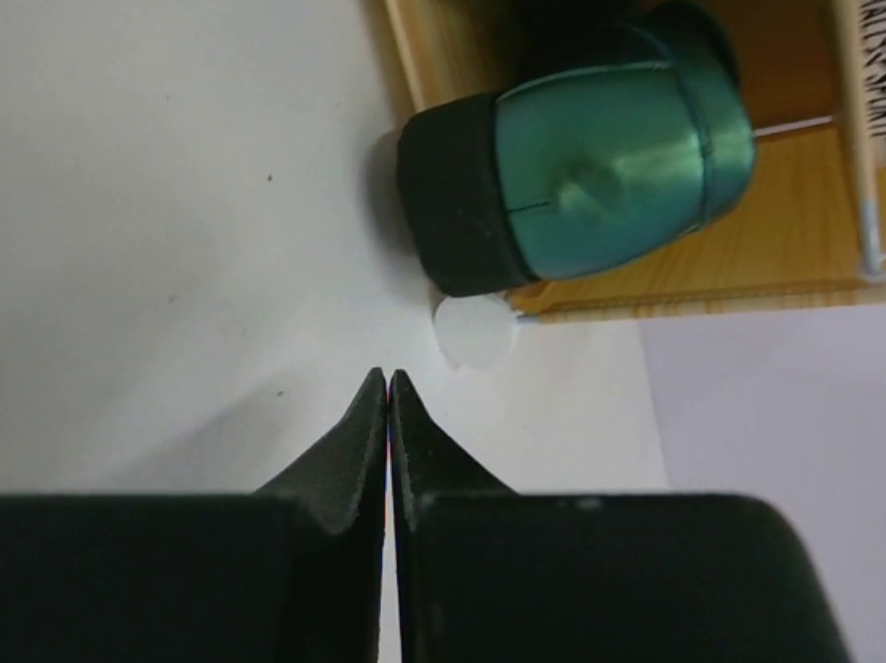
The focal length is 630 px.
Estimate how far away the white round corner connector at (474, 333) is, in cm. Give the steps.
Real size ≈ 3.5 cm
Endpoints: (435, 333), (517, 333)
Apparent size = 517 - 435 = 82 px
Distance from the camera = focal length × real size / apparent size = 630 × 3.5 / 82 = 26.9 cm
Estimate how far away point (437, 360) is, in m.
0.271
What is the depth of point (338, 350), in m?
0.218
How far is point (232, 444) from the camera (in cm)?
17.7
